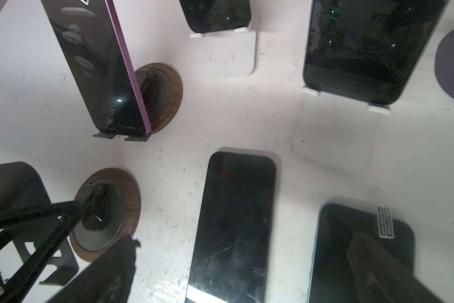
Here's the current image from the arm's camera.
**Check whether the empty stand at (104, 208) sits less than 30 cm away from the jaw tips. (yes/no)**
Yes.

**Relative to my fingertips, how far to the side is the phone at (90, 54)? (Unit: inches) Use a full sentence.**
With respect to the gripper tips, the lateral displacement of the phone at (90, 54) is 5.8 in left.

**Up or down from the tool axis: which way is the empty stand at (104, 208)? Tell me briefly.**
It's down.

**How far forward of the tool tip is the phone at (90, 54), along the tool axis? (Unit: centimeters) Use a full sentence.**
The gripper's remaining advance to be level with the phone at (90, 54) is 14.8 cm.

